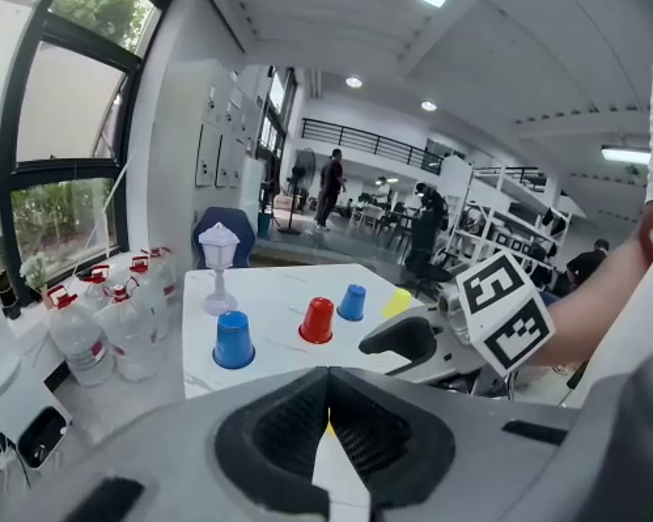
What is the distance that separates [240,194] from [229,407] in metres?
2.26

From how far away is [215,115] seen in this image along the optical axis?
3.764 ft

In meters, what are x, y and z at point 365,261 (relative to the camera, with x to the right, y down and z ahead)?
(0.596, -0.002, 2.968)

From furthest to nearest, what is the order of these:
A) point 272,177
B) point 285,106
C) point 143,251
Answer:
point 285,106
point 272,177
point 143,251

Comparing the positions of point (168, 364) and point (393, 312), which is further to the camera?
point (168, 364)

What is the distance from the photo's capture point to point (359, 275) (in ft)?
2.58

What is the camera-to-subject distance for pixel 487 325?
12.0cm

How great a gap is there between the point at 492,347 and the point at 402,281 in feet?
9.37

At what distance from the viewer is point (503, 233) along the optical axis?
2.22 m

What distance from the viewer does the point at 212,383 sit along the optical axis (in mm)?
239

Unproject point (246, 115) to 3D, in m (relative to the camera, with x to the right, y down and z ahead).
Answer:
(-0.779, -1.440, 1.635)

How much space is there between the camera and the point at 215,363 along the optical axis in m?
0.28

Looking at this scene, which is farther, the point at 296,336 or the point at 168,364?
the point at 168,364

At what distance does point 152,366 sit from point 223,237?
1085 millimetres

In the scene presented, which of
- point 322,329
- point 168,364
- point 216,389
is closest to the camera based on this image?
point 216,389

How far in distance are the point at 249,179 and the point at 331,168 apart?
2.10 meters

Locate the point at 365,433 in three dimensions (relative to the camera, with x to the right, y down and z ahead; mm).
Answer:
(17, 74, 67)

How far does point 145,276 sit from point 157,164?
81.3cm

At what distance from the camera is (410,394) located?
0.07 m

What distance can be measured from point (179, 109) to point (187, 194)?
0.61 metres

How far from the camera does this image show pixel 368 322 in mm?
486

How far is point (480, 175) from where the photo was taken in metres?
2.21

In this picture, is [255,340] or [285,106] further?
[285,106]
